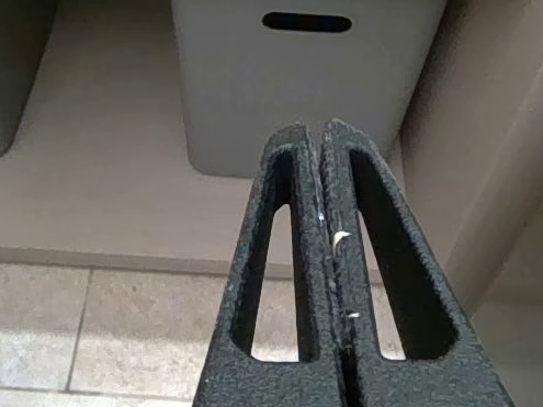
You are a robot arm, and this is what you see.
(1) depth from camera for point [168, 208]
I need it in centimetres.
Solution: Around 85.7 centimetres.
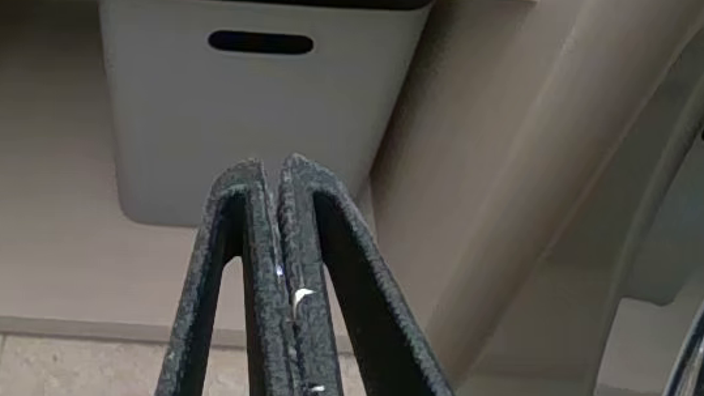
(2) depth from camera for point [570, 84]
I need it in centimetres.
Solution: Around 53.5 centimetres.
